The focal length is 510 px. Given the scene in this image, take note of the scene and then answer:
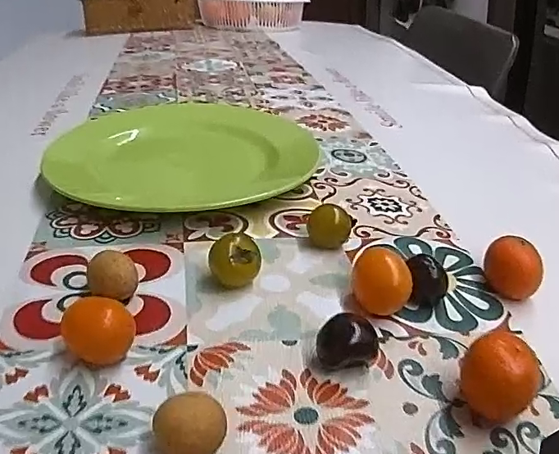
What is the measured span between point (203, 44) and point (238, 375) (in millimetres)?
816

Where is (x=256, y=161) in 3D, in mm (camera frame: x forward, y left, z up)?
(403, 17, 52)

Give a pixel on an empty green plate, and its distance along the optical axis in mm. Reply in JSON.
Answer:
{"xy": [181, 157], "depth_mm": 406}

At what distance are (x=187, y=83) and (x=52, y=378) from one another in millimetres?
503

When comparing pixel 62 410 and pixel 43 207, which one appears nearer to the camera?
pixel 62 410

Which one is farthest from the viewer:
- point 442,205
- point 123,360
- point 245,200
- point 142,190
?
point 442,205

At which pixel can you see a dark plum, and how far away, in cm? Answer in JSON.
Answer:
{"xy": [427, 278], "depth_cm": 26.3}

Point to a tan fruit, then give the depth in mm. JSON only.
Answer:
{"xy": [189, 428], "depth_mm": 166}

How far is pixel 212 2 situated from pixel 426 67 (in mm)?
492

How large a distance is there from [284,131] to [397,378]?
0.26 m

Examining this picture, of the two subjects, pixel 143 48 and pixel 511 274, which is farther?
pixel 143 48

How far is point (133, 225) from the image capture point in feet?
1.05

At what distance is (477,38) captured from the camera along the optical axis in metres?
0.83

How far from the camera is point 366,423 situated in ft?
0.66

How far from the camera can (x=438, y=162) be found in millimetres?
465

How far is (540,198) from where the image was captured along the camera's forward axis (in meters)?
0.43

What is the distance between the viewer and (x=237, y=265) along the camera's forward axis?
25.9 cm

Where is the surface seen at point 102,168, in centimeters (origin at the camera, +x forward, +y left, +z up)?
(38.1, 13.7, 4.9)

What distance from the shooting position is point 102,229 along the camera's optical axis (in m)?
0.31

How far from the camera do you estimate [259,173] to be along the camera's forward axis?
38.2 cm
